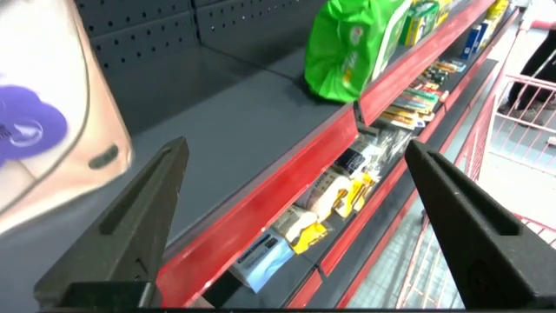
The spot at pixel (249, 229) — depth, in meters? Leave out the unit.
0.255
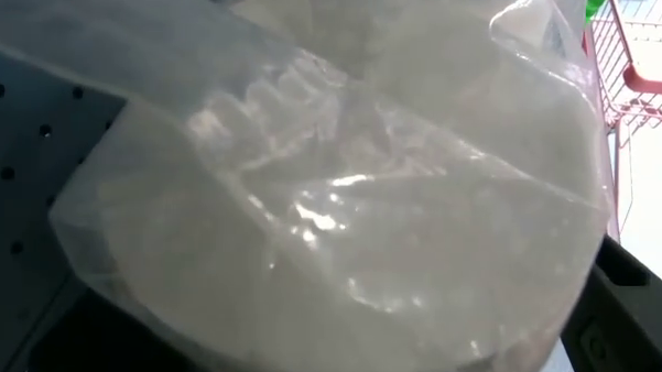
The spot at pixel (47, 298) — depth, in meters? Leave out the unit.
0.186
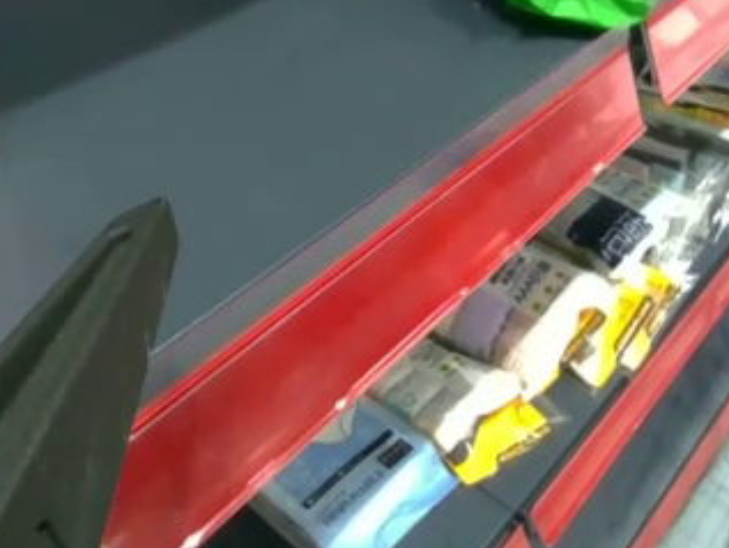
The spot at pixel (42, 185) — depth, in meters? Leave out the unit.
0.257
